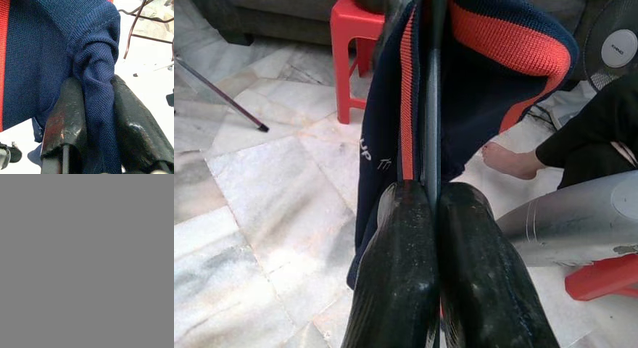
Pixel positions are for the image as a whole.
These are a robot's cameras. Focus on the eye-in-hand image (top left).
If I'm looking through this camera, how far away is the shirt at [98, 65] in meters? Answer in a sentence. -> The shirt at [98, 65] sits about 0.067 m away.
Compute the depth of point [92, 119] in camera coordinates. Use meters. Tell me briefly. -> 0.062 m or so.
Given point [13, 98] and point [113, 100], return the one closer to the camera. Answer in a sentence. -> That's point [113, 100].
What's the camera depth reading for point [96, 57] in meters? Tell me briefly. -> Approximately 0.067 m.
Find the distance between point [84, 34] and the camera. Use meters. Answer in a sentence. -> That's 0.069 m.
